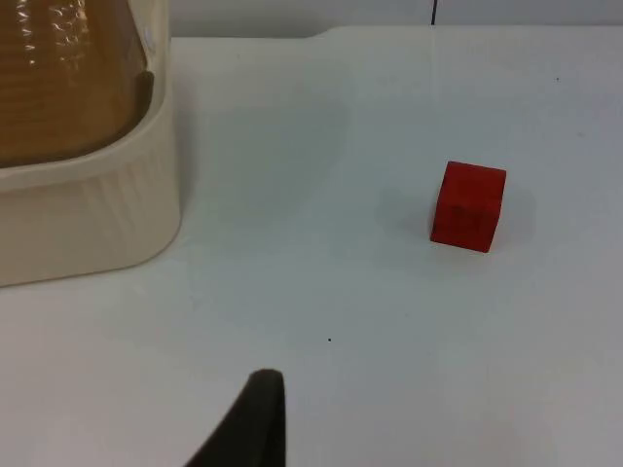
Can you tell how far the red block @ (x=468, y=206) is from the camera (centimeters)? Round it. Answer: 46cm.
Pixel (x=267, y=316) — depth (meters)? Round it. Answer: 0.46m.
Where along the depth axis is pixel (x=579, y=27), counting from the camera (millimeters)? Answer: 717mm.
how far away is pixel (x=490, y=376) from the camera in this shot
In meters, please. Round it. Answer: 0.42m.
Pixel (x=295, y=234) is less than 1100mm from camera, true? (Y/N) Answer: Y.
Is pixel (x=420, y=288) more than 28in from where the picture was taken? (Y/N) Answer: N.
